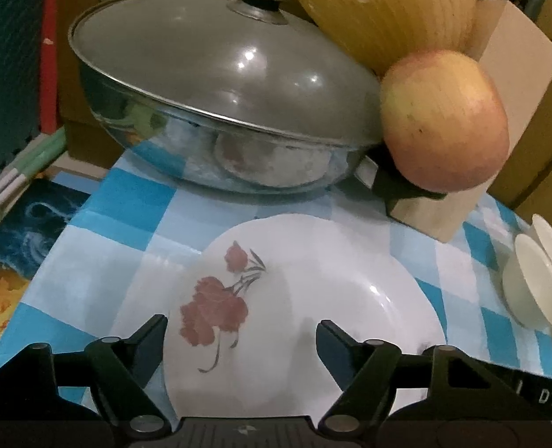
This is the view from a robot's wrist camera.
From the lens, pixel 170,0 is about 0.223 m away.
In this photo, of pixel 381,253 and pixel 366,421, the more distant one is pixel 381,253.
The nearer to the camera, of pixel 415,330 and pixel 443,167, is pixel 443,167.
